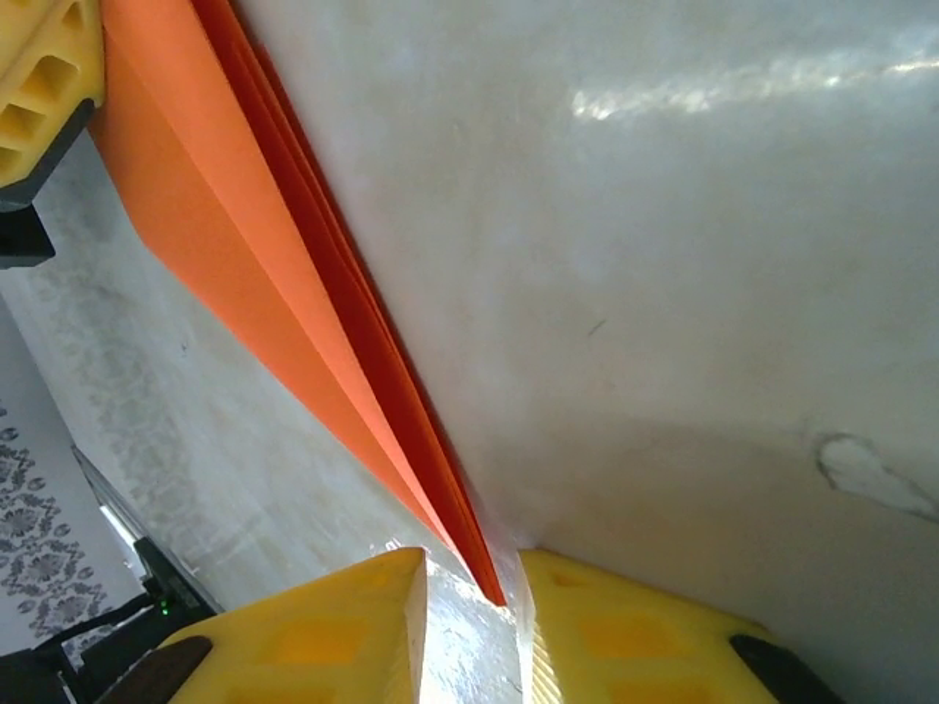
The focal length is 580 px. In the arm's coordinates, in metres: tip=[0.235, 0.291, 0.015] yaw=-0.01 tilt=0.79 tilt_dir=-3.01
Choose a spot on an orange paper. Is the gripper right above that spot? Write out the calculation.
Orange paper: pixel (207, 153)
Going straight down, the gripper lands at: (489, 562)
Error right in the image ≈ -0.074 m
Error up in the image ≈ 0.055 m
Image right, in the arm's axes = (cos(yaw), sin(yaw)) = (cos(-0.01), sin(-0.01)) = (1.000, -0.010)
Image up, in the arm's axes = (-sin(yaw), cos(yaw)) = (0.010, 1.000)
Move = error right * image right + error up * image up = -0.074 * (1.000, -0.010) + 0.055 * (0.010, 1.000) = (-0.073, 0.056) m
New position = tip + move = (0.235, 0.291) + (-0.073, 0.056) = (0.162, 0.347) m
Distance to move = sqrt((-0.073)^2 + 0.056^2) = 0.092 m
Lined up (within 0.02 m)? 0.092 >= 0.02, so no
